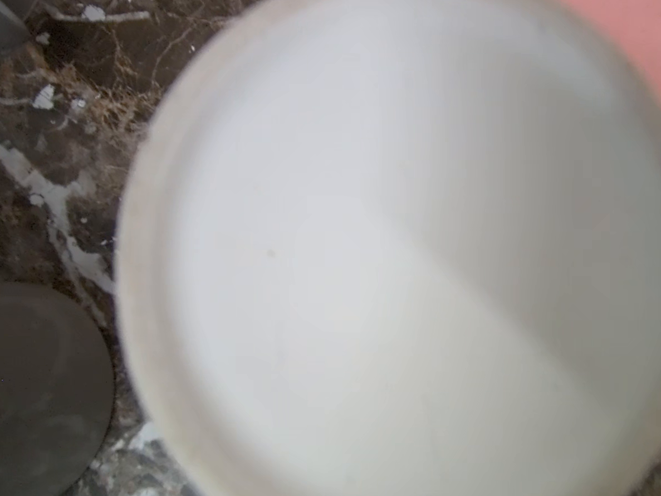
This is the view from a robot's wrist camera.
Prompt: Tell me how far into the scene the spot at pixel (x=121, y=60) sits, measured from the camera. [millimetres]
Response: Approximately 179 mm.

Prompt: Tell me how far into the scene the spot at pixel (x=86, y=160) sits, measured from the camera. [millimetres]
Response: Approximately 174 mm.

Prompt: Tell me how far into the scene the spot at pixel (x=625, y=25) sits, measured from the camera. [millimetres]
Response: Approximately 138 mm.

Prompt: Tell me how far into the scene the spot at pixel (x=84, y=407) sits, measured from the camera. [millimetres]
Response: Approximately 143 mm.

Prompt: Tell me how far into the scene the spot at pixel (x=78, y=198) sits, measured from the camera. [millimetres]
Response: Approximately 172 mm.

